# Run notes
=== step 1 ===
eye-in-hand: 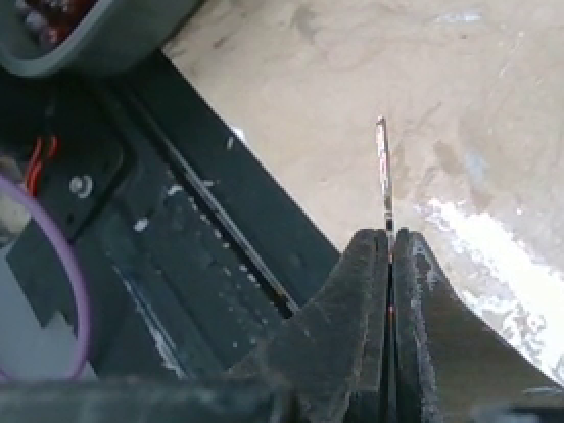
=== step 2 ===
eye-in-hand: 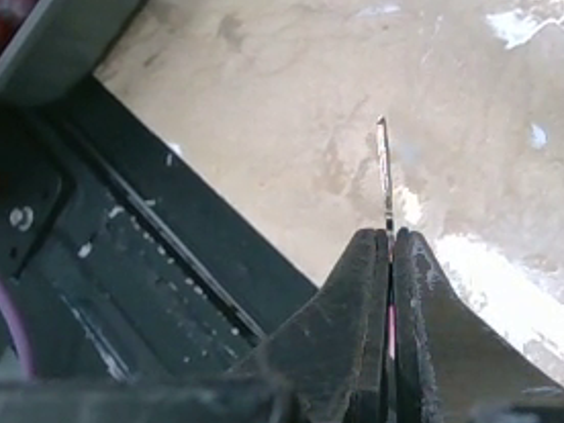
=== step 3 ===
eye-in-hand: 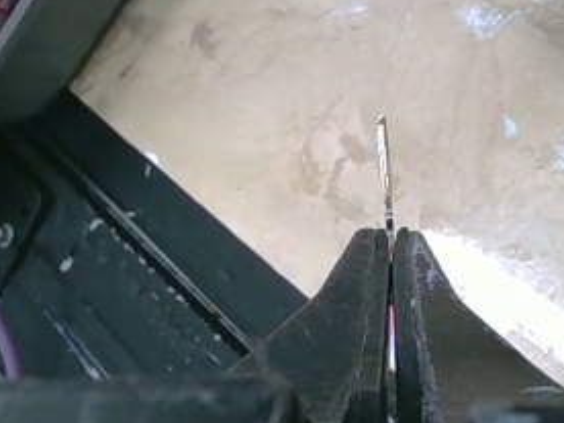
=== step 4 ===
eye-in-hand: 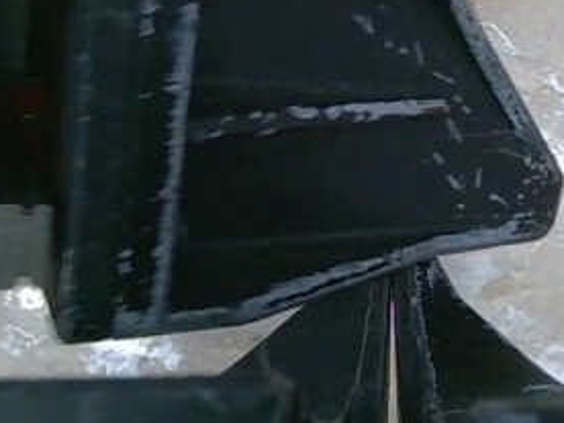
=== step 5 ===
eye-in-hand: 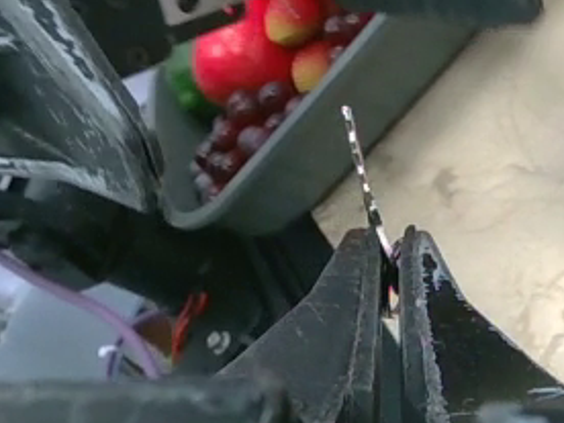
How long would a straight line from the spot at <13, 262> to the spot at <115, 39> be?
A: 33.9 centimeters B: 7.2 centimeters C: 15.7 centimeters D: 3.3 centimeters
A

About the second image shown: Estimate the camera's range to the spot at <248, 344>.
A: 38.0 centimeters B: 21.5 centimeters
A

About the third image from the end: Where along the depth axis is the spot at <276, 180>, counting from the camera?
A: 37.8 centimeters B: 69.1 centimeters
A

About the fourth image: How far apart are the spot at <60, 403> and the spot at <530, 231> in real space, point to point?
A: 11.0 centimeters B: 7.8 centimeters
A

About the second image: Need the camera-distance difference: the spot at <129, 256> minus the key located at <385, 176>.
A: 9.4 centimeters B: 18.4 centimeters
A

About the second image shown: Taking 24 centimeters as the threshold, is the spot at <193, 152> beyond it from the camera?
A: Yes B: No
A

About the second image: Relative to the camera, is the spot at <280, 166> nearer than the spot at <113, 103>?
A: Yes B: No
A

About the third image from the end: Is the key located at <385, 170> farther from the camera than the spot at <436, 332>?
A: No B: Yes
B

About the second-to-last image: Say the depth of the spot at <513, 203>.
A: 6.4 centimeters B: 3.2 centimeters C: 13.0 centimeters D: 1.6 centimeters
C

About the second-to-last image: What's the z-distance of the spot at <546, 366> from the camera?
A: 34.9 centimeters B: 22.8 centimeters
B

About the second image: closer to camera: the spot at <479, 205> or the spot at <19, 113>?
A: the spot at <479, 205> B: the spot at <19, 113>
A

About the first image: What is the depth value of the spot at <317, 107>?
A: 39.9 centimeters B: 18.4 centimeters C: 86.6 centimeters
A

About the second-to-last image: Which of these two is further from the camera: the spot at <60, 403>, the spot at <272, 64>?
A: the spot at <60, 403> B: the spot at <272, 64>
B

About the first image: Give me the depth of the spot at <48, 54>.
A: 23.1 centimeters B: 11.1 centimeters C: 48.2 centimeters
C

